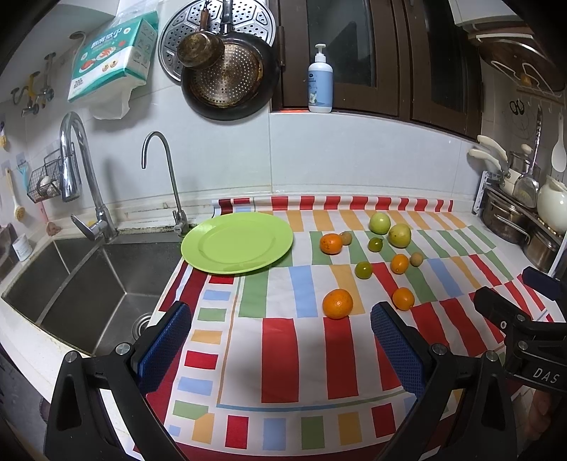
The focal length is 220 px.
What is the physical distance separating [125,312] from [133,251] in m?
0.207

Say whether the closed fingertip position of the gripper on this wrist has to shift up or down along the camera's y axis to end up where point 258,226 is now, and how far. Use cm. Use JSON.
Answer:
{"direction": "up", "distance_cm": 6.6}

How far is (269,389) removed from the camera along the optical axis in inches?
7.66

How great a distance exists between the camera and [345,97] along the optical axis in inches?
18.82

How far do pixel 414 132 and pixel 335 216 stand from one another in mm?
333

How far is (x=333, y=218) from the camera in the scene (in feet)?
1.691

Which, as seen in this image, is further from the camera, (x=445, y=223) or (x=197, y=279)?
(x=445, y=223)

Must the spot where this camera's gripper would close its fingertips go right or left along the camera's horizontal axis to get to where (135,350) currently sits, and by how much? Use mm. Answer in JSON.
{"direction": "left", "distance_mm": 56}

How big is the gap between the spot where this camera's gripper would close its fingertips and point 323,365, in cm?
14.6

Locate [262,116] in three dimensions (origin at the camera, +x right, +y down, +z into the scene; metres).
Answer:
(-0.044, -0.293, 0.451)

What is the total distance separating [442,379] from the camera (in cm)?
4.5

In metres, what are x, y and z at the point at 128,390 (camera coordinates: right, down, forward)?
(-0.047, 0.045, 0.042)

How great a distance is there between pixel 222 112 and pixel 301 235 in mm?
332

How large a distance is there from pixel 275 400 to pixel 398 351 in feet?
0.562

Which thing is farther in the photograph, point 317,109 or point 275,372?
point 317,109

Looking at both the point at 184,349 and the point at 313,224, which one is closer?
the point at 184,349

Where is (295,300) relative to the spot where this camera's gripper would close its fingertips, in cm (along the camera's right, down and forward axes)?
(2.0, 5.1, 17.3)

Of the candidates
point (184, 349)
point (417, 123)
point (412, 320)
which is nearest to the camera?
point (184, 349)

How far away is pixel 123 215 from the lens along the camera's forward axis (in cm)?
56.1

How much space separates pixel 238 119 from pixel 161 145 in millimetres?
218

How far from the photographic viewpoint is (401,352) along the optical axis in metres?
0.071

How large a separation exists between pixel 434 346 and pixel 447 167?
0.689 metres

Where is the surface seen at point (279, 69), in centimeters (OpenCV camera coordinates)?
(-0.4, -40.1, 39.4)

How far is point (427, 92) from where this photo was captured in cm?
43.5

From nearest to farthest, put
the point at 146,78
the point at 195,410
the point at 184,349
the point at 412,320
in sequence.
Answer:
the point at 195,410 → the point at 184,349 → the point at 412,320 → the point at 146,78

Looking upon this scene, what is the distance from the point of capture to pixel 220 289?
324 mm

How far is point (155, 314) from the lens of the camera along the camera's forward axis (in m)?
0.281
